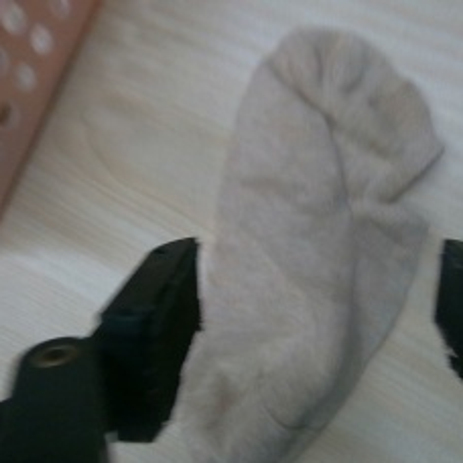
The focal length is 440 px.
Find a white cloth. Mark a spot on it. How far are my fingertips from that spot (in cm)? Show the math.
Where the fingertips would meet: pixel (314, 269), depth ≈ 11.2 cm
White cloth: pixel (311, 254), depth ≈ 17.2 cm
Ahead = object depth − fingertip depth = 17.2 − 11.2 = 6.0 cm
Right of the fingertips ≈ 0.4 cm
Down from the fingertips ≈ -0.2 cm
Total distance = √(ahead² + right² + down²) = √(6.0² + 0.4² + (-0.2)²) = 6.0 cm
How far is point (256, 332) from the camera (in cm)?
17.4
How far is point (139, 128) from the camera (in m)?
0.179
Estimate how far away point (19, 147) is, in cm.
17.4
